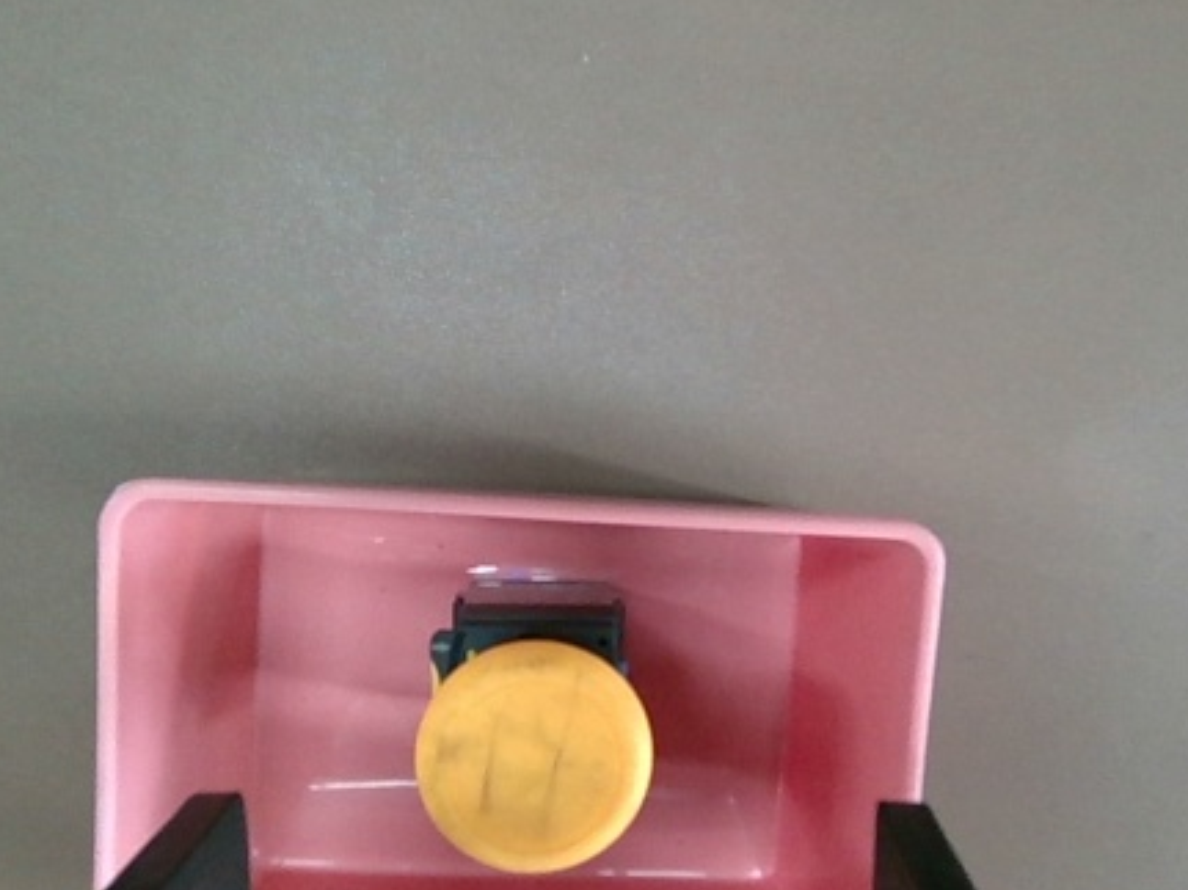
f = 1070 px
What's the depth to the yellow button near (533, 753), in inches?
approximately 6.7 in
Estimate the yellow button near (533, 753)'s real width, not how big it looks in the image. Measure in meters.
approximately 0.038 m
